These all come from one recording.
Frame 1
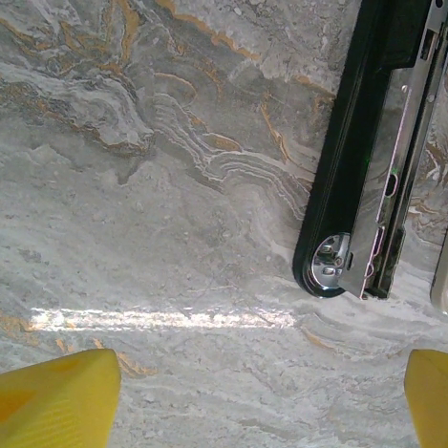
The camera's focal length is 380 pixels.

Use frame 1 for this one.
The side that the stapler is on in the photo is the right.
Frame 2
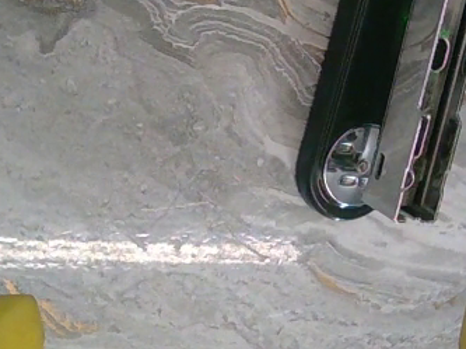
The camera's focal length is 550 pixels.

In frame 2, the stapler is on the right.
